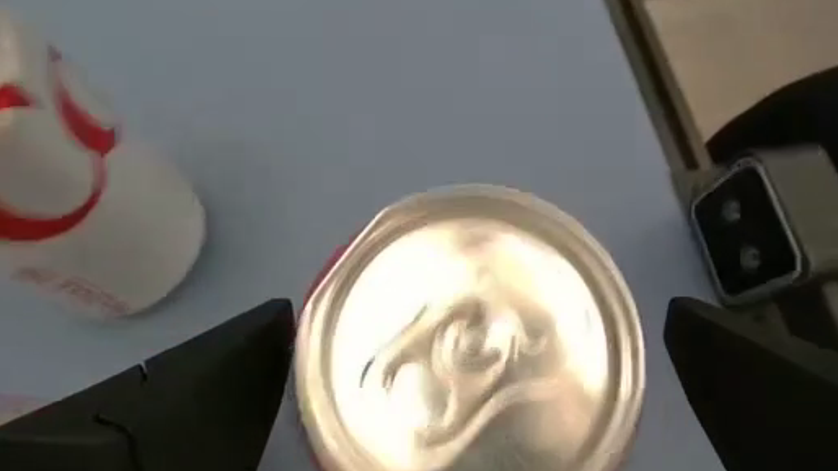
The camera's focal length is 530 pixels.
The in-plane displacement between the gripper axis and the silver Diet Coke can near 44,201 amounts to 11.1 cm left and 1.6 cm up.
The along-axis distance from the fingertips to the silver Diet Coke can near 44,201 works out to 3.4 cm.
